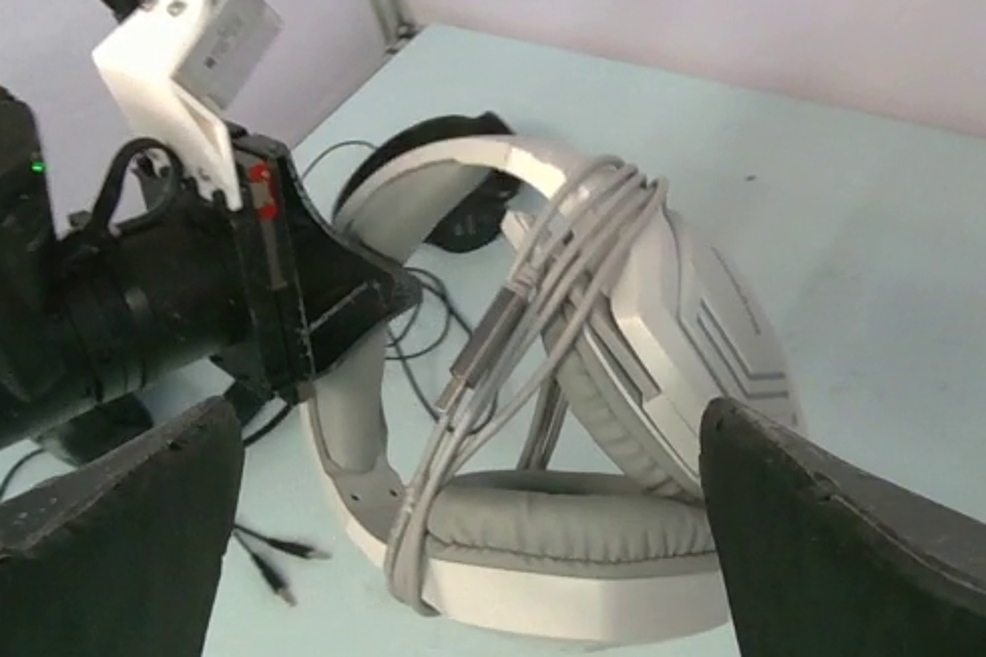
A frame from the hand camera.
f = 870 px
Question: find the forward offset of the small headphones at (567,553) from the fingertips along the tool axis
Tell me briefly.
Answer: 0.028 m or so.

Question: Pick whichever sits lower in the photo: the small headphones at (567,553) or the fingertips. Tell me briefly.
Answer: The small headphones at (567,553) is lower in the photo.

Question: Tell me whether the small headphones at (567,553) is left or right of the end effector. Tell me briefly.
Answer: Right, that's it.

